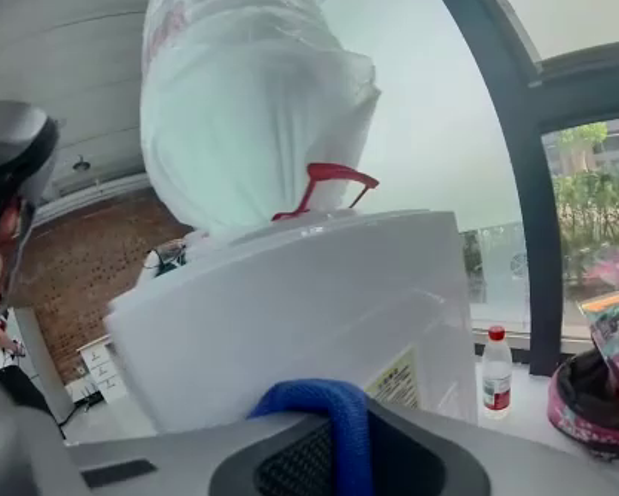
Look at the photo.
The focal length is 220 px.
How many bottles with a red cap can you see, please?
There is one bottle with a red cap.
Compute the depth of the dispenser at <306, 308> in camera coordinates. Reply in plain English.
10.8 cm.
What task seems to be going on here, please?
Possibly handling or using a white appliance
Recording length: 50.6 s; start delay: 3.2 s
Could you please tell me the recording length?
50.6 s
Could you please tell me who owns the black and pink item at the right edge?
Sorry, the photo can't show that.
